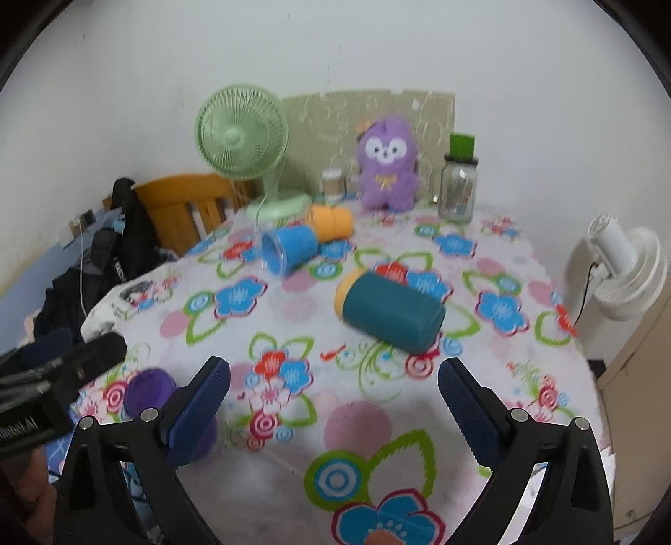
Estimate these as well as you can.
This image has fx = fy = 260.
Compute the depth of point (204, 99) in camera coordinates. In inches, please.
22.0 inches or so.
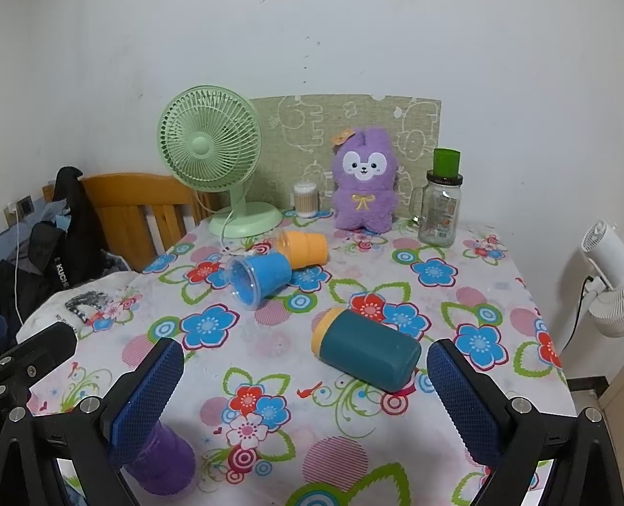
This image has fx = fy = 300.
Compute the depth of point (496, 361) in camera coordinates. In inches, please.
11.9 inches or so.
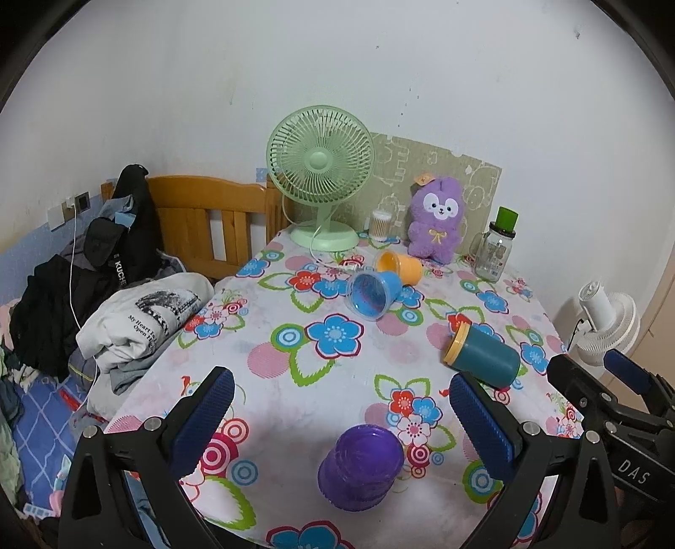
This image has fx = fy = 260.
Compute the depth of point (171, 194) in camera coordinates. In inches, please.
28.4 inches or so.
